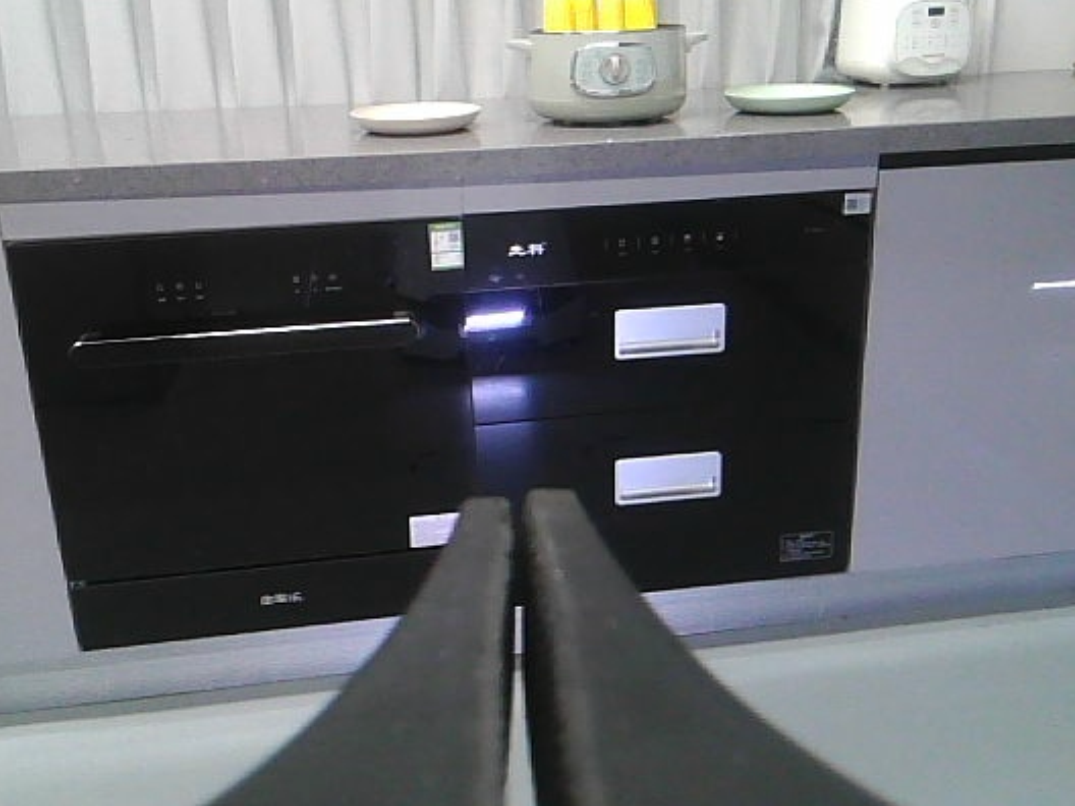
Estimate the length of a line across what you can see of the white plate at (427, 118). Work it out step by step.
True size ≈ 18.0 cm
Opposite edges: (351, 118), (475, 118)
Apparent size = 475 - 351 = 124 px
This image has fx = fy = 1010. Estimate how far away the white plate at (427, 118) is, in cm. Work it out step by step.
Depth = focal length * true size / apparent size = 1010 * 18.0 / 124 = 146.6 cm
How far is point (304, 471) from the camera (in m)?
1.44
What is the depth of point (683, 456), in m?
1.53
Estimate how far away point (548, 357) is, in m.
1.45
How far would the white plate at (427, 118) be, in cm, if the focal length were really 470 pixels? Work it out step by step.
Depth = focal length * true size / apparent size = 470 * 18.0 / 124 = 68.2 cm
